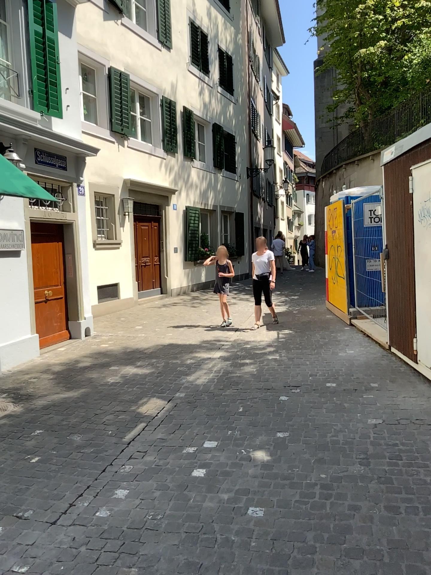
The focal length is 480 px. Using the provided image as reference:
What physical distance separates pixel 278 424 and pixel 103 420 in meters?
1.55

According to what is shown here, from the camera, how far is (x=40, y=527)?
2.71 metres

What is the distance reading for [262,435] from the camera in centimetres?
377

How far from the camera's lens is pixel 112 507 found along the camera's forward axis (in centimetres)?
287

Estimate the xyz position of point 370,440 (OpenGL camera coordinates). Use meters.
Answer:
(1.15, -1.15, -3.57)

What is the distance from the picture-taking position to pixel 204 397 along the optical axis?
4770mm

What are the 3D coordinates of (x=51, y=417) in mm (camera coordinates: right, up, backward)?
(-1492, -1194, -4340)

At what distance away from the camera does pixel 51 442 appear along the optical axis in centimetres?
383

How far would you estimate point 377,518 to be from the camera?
2590 millimetres

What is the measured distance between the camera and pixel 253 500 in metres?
2.85

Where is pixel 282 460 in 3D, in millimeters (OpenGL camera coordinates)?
(462, -1213, -3332)

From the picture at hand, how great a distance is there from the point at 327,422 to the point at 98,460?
6.02ft

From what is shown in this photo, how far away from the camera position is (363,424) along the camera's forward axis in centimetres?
387

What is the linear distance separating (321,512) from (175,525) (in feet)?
2.68

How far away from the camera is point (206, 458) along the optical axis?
3.44 m
